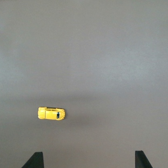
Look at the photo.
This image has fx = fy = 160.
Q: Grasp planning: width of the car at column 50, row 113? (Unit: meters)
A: About 0.045 meters.
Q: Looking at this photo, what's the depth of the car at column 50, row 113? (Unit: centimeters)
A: About 59.5 centimeters.
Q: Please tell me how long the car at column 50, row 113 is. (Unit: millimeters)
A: About 106 millimeters.
